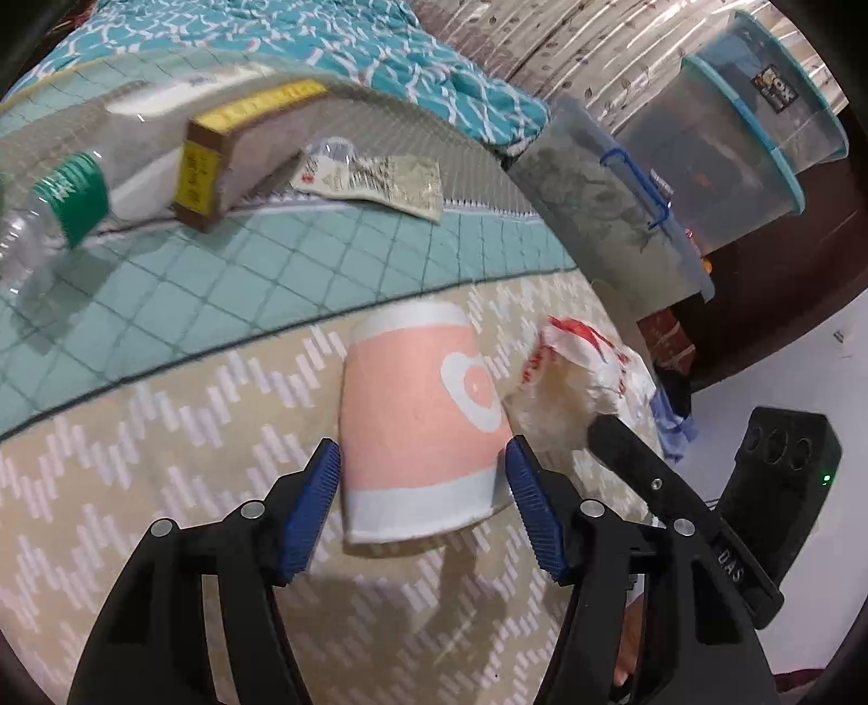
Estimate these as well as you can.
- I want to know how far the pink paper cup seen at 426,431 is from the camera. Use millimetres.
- 107 millimetres
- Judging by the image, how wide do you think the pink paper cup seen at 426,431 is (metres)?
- 0.064 metres
